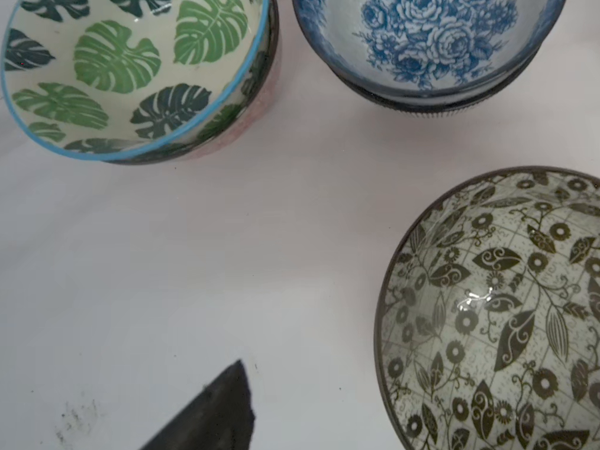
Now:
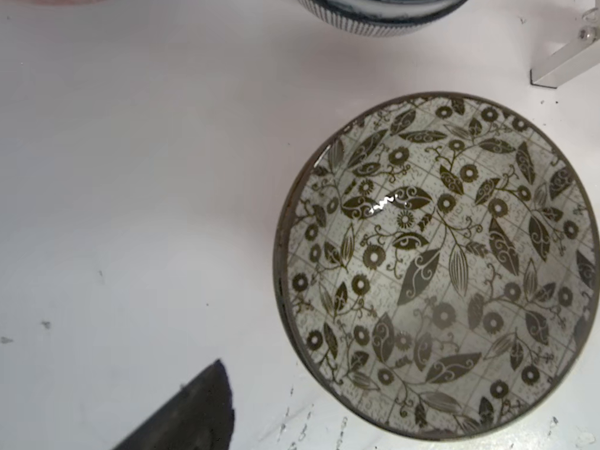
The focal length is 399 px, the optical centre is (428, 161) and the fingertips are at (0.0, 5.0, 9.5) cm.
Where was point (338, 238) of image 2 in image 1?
[429, 309]
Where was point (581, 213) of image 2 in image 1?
out of view
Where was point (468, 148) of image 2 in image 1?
[556, 208]
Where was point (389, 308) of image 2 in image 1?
[486, 375]
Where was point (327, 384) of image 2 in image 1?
out of view
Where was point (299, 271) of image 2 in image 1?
[394, 356]
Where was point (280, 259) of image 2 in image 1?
[377, 346]
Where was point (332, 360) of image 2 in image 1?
[432, 445]
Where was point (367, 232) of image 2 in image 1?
[457, 298]
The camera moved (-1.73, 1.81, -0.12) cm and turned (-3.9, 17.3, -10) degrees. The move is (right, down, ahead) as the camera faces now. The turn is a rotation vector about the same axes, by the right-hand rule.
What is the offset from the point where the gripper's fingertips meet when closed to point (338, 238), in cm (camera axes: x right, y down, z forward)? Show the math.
Match in image 1: (429, 309)
Lens distortion: small, but non-square pixels can throw off triangulation
Estimated depth: about 17.2 cm
Right of the camera: about -3.9 cm
Down from the camera: about 3.1 cm
Offset = (right, down, depth) - fingertips = (-3.9, 3.1, 17.2) - (0.0, 5.0, 9.5) = (-3.9, -1.9, 7.7) cm
Is that point where the fingertips would close? no
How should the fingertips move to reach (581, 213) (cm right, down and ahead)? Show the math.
Match in image 1: out of view, so can't triangulate
Estimated depth: about 14.9 cm
Right of the camera: about 5.8 cm
Down from the camera: about 1.8 cm
Offset = (right, down, depth) - fingertips = (5.8, 1.8, 14.9) - (0.0, 5.0, 9.5) = (5.8, -3.2, 5.4) cm
Is that point where the fingertips would close? no
